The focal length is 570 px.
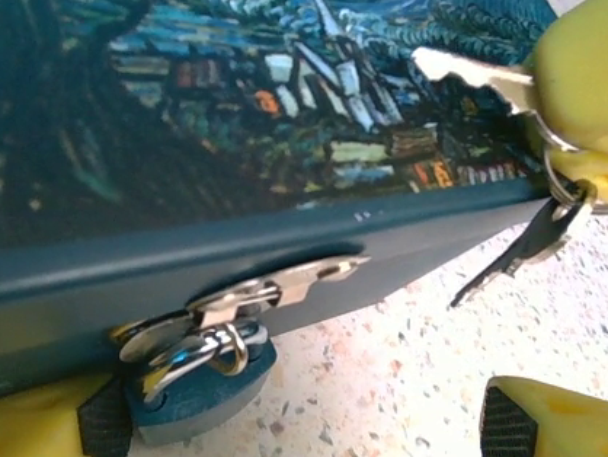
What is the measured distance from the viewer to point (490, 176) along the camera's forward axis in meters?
0.078

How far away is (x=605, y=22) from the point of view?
6.8 cm

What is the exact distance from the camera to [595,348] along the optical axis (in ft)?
0.674

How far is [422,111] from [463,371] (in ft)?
0.350

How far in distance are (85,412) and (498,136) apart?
7.1 centimetres

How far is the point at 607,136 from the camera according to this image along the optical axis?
2.68 inches

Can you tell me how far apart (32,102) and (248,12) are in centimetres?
2.7

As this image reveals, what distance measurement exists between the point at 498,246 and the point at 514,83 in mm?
136

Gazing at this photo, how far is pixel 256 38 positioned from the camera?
0.215 feet

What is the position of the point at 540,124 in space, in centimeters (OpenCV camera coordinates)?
(3.1, -1.4, 7.4)

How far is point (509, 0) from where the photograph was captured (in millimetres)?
103

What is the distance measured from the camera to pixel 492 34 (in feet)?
0.309

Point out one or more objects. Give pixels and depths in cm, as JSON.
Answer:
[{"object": "key", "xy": [466, 72], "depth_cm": 7.2}, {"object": "painted tin", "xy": [120, 67], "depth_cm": 5.7}, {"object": "padlock", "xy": [189, 384], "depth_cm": 9.0}]

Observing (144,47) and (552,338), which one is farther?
(552,338)

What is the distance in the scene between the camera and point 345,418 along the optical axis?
5.29 inches

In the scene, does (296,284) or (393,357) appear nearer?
(296,284)

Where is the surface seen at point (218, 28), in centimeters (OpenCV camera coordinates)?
(-1.0, -2.2, 6.2)
